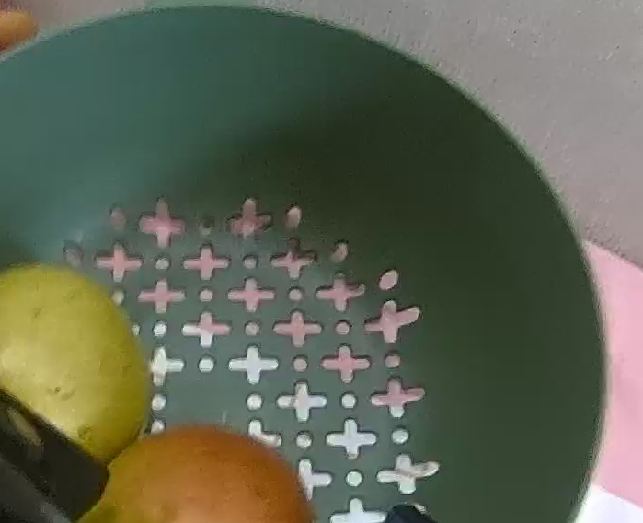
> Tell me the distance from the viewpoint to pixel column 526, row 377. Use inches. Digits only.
6.7
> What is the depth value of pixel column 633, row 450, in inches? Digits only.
9.1
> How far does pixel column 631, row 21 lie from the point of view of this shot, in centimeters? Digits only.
24.6
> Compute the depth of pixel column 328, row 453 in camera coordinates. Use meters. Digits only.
0.208
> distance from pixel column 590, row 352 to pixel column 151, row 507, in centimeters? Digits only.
10.6
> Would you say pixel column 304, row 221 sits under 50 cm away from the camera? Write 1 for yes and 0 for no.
1
